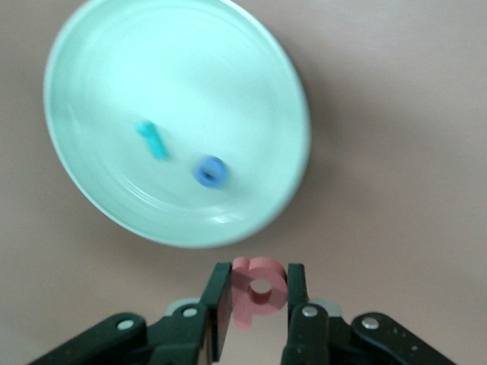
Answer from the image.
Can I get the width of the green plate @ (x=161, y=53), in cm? 19.7
